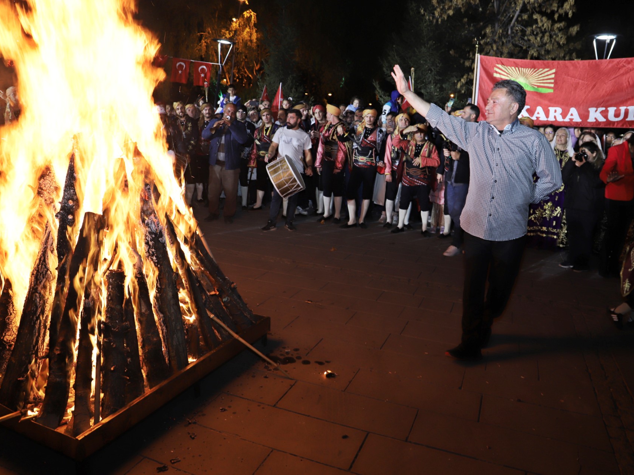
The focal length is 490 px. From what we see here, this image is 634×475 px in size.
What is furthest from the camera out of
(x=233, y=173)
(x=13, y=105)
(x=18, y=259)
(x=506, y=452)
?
(x=13, y=105)

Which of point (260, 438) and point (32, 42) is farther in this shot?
point (32, 42)

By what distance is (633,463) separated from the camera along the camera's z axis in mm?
2893

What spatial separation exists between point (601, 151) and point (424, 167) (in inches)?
110

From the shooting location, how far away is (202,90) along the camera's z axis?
2583 cm

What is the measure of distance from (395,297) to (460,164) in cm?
337

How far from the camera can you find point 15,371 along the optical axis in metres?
3.03

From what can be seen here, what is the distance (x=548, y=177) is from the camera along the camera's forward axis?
3.84 metres

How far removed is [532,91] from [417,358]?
6777 mm

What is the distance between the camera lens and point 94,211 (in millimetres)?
3459

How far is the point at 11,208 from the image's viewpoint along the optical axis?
147 inches

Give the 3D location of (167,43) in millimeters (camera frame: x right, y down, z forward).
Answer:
(-6662, -8683, 22284)

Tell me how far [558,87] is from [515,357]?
20.6 feet

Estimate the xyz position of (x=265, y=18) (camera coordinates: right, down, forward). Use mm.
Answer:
(-3292, -14097, 31877)

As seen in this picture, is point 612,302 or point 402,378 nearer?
point 402,378

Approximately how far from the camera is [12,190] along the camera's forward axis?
378 centimetres

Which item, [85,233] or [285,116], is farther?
[285,116]

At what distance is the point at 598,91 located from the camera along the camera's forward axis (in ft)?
27.1

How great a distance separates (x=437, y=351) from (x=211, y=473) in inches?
90.0

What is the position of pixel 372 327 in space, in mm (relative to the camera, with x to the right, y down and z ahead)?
(530, 868, 4725)

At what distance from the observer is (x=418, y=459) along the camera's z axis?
2857 mm

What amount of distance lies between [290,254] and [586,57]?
77.7 feet

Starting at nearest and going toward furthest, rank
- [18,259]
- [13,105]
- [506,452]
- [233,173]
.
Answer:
[506,452] < [18,259] < [233,173] < [13,105]
